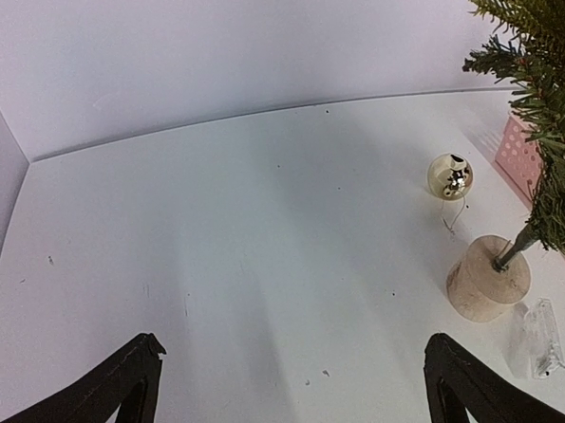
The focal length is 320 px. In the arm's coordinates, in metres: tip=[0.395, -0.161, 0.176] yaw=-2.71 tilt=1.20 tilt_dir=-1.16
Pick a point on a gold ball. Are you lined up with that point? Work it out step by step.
Gold ball: pixel (450, 171)
Where the gripper would land if lowered vertically: (284, 405)
Error right in the picture ~ 0.183 m
Error up in the picture ~ 0.225 m
Picture right, in the arm's axes = (cos(yaw), sin(yaw)) = (cos(-2.71), sin(-2.71)) = (-0.908, -0.418)
Picture up, in the arm's axes = (-sin(yaw), cos(yaw)) = (0.418, -0.908)
Move = error right * picture right + error up * picture up = 0.183 * (-0.908, -0.418) + 0.225 * (0.418, -0.908) = (-0.072, -0.281) m
Goal = tip + move = (0.395, -0.161) + (-0.072, -0.281) = (0.323, -0.442) m
Length of the move = sqrt((-0.072)**2 + (-0.281)**2) = 0.290 m
Lined up (within 0.02 m)? 0.290 >= 0.02, so no
